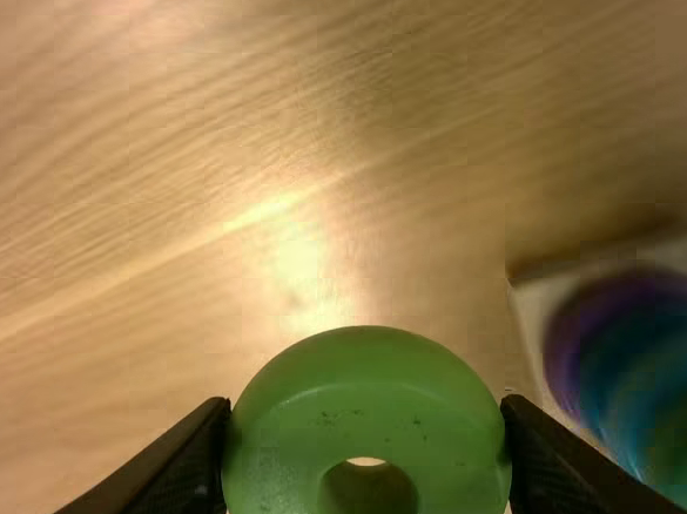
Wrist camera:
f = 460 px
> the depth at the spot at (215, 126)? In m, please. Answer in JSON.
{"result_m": 0.199}
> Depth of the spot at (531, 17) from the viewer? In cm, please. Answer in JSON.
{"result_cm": 17.6}
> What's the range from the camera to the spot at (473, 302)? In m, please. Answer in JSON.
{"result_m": 0.222}
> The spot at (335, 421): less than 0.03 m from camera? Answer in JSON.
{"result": false}
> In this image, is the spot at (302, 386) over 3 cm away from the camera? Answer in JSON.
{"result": true}
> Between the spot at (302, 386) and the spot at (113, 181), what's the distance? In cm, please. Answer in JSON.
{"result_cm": 17.7}
